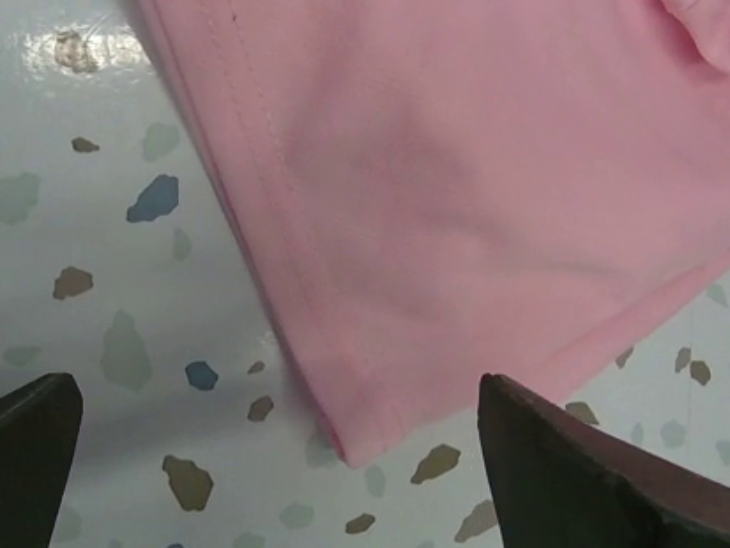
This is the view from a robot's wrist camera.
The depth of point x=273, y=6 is 0.179 meters.
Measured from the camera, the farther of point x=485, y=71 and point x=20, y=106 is point x=485, y=71.
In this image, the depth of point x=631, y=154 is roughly 0.223 meters.
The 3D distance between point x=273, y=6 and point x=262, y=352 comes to 0.094 meters.
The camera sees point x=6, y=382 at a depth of 0.163 meters.
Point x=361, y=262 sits 0.203 meters from the camera.
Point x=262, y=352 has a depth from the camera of 0.193 meters.
